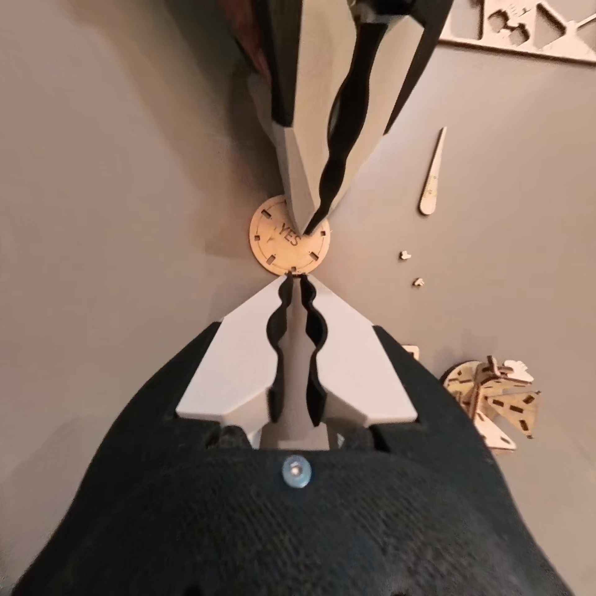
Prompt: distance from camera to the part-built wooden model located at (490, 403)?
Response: Roughly 7.2 in from the viewpoint.

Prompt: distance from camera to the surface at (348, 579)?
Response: Roughly 1.5 in from the viewpoint.

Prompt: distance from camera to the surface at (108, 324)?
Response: Roughly 6.0 in from the viewpoint.

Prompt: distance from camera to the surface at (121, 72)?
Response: Roughly 5.6 in from the viewpoint.

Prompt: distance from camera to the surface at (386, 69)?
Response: Roughly 4.2 in from the viewpoint.

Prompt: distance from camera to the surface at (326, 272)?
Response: Roughly 6.7 in from the viewpoint.

